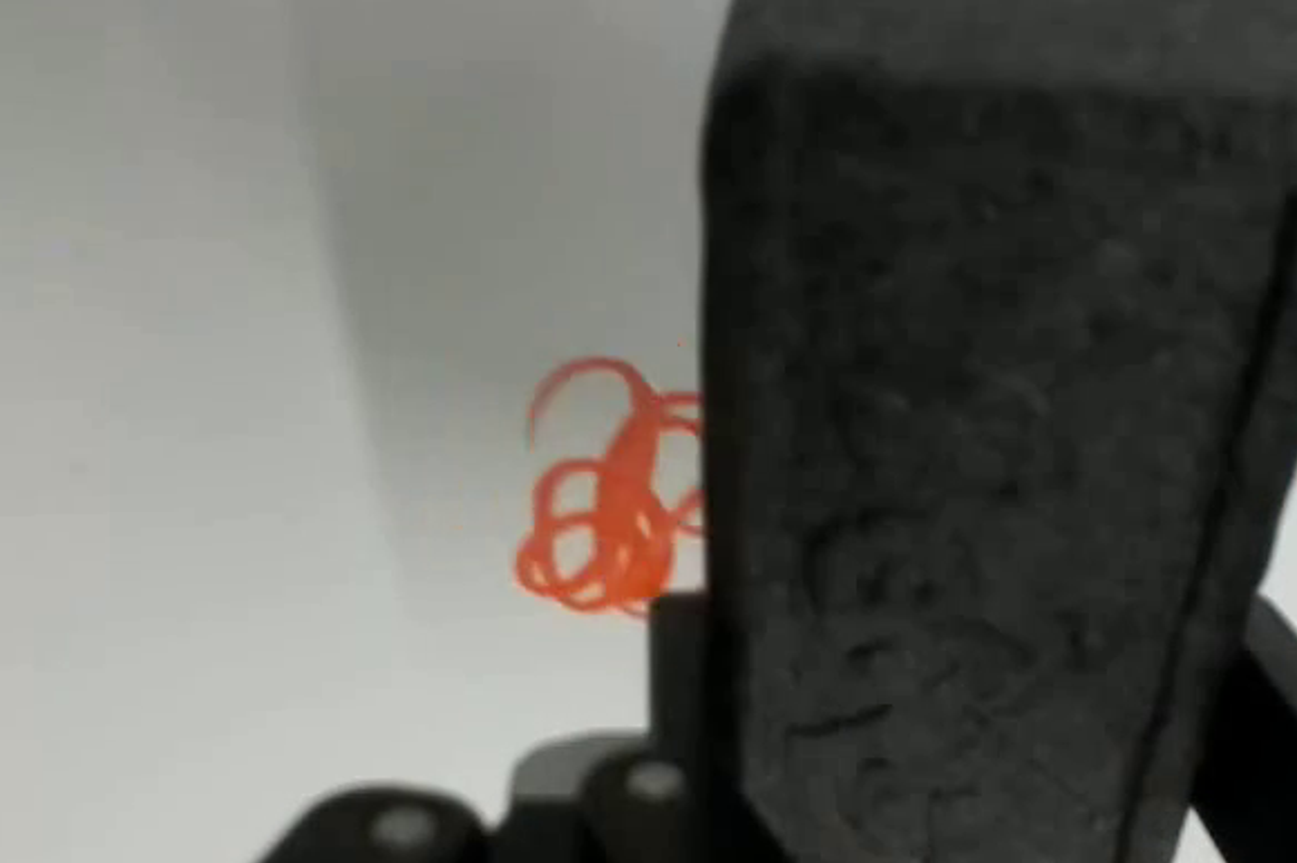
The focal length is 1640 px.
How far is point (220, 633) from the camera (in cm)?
31.5
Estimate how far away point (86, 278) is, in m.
0.275
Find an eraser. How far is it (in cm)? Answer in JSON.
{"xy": [998, 441], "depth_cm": 13.7}
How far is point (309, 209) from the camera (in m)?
0.266
